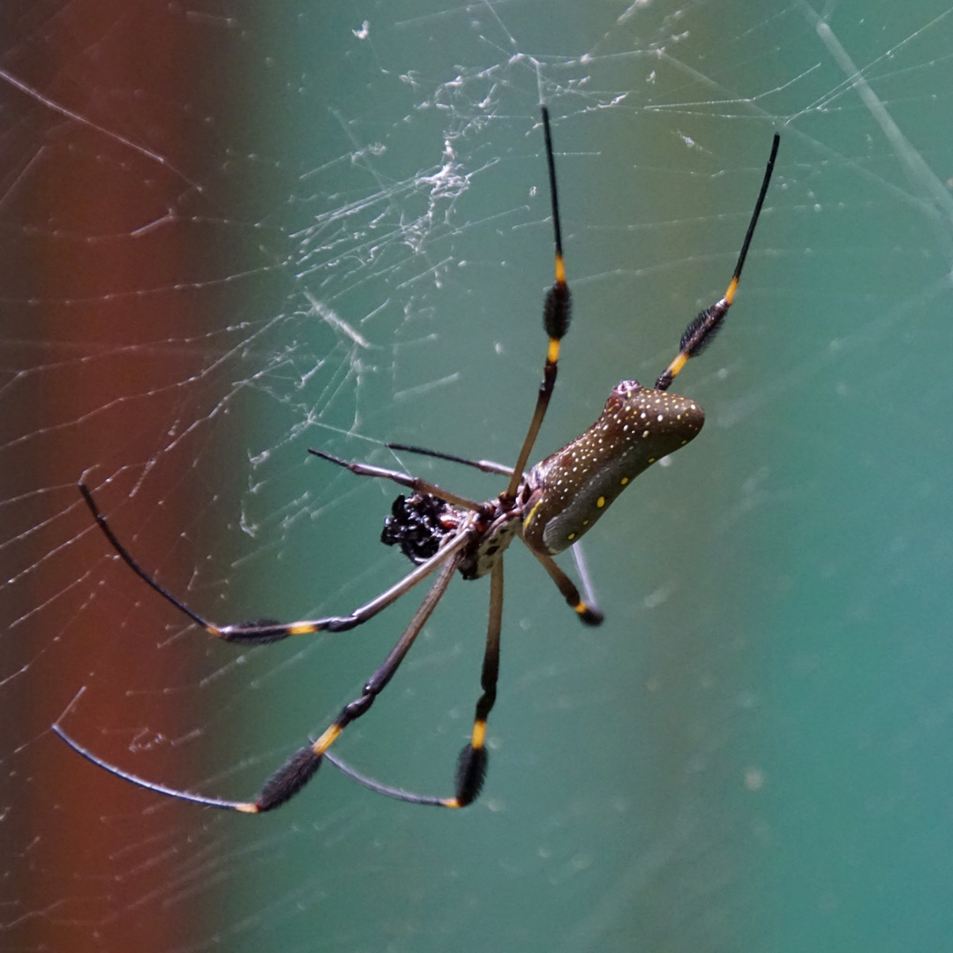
the spider at [481, 529] overall length	0.100 meters
the spider at [481, 529] range from camera	0.125 meters
